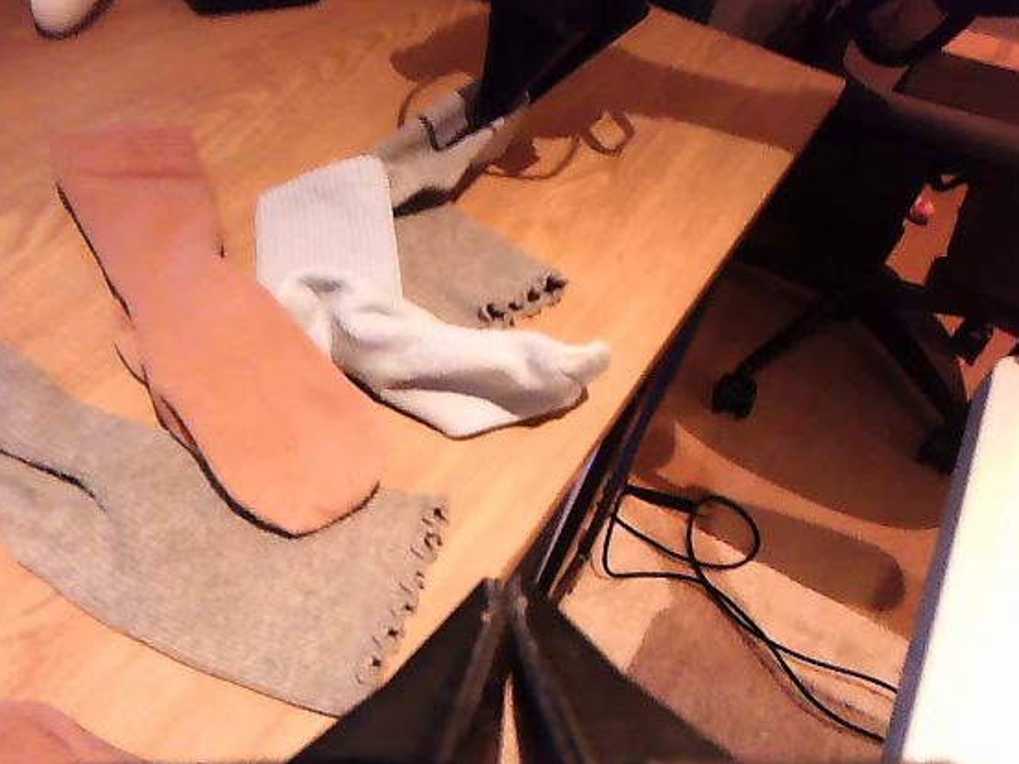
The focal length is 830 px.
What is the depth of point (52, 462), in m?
0.300
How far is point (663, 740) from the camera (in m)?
0.082
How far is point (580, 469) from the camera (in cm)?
35.5
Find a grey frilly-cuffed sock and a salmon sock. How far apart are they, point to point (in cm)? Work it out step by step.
Grey frilly-cuffed sock: at (104, 508), depth ≈ 29.3 cm
Salmon sock: at (281, 429), depth ≈ 30.8 cm
Gap across the image ≈ 6.4 cm
Depth gap = 30.8 - 29.3 = 1.5 cm
Total distance = √(gap across the image² + depth gap²) = √(6.4² + 1.5²) = 6.6 cm
